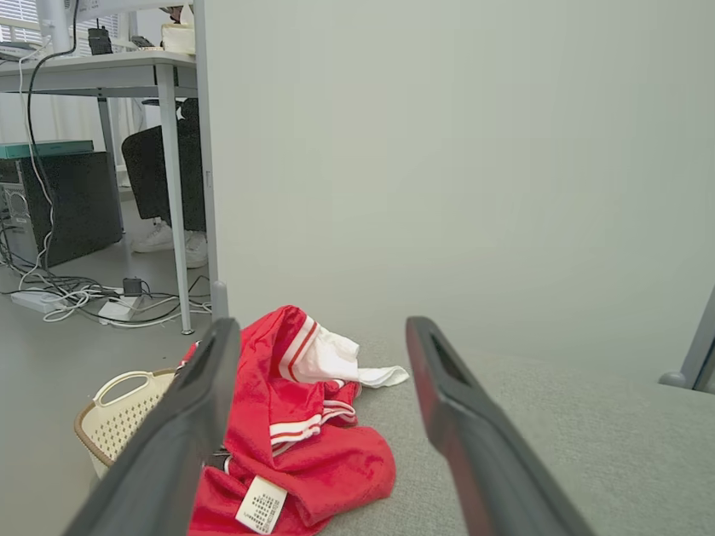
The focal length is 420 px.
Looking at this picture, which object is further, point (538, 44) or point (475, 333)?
point (475, 333)

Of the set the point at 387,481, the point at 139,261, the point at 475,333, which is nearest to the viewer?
the point at 387,481

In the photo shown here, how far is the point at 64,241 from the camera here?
1857 millimetres

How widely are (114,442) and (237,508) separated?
496 mm

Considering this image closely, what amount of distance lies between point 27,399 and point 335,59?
1.098m

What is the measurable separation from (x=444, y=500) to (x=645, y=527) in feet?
0.432

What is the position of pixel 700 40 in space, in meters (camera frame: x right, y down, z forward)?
(0.492, -0.327, 0.628)

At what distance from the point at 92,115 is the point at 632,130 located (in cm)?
306.5

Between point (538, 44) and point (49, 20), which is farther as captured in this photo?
point (49, 20)

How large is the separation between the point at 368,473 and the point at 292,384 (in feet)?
0.361

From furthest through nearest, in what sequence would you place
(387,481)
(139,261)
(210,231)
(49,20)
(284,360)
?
(139,261)
(49,20)
(210,231)
(284,360)
(387,481)

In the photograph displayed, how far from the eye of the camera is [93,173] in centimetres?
199.5

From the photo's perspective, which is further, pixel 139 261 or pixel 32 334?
pixel 139 261

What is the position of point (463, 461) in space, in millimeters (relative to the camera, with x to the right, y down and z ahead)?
(18, 34, 71)

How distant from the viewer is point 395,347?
0.522 meters

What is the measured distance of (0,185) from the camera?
165.2 centimetres

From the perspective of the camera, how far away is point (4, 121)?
7.311 feet

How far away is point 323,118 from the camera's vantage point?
33.23 inches

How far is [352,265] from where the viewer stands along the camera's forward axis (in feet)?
2.994

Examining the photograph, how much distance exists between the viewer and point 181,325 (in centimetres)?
140.5

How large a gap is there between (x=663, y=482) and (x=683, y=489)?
1.3 centimetres

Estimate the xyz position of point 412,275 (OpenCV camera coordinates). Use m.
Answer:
(0.111, 0.017, 0.873)

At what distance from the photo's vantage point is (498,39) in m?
0.713
